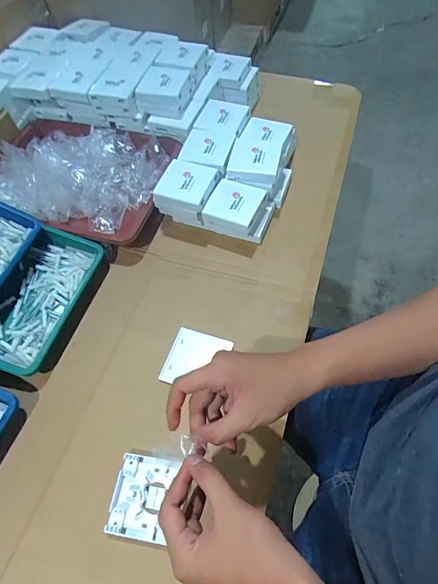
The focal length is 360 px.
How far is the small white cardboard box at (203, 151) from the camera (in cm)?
65.1
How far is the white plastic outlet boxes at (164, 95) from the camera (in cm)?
69.6
